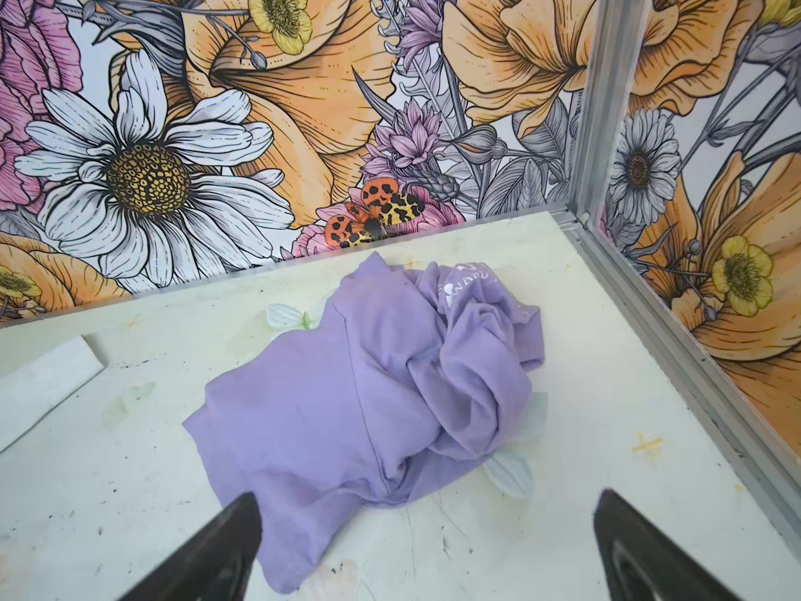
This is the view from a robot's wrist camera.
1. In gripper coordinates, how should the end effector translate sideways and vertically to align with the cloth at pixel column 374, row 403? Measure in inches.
Left: 1.5 inches, then down: 3.2 inches
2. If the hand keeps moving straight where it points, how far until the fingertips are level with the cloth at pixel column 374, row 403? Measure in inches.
About 5.5 inches
